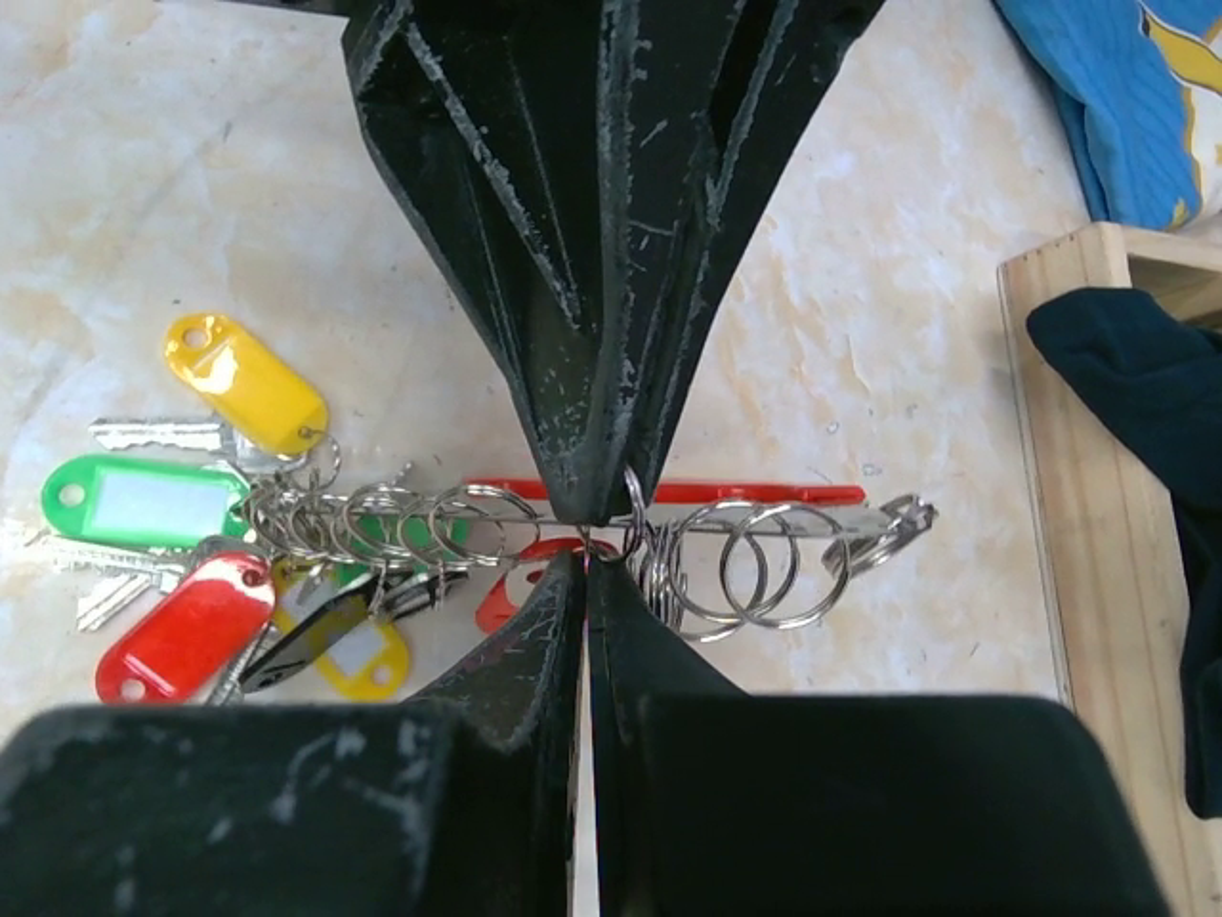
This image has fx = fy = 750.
Is the yellow tag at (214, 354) thinner than 0.39in across?
a: No
b: Yes
a
From the yellow tag, which vertical direction in the image leads to the red-tagged key at (201, 625)? Choose up or down.
a: up
b: down
b
Right or left: which way would the red-tagged key at (201, 625) need to move to be horizontally centred in the frame?
a: right
b: left
a
Toward the green-tagged key at (125, 501) in the image: is the yellow tag moved up or down?
a: down
b: up
a
